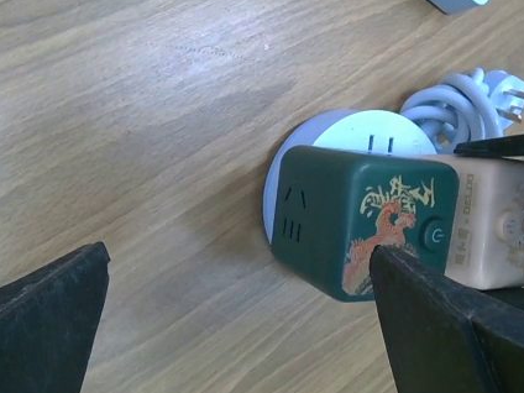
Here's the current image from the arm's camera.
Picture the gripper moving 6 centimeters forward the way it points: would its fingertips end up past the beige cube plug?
Yes

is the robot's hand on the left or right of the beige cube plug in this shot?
Left

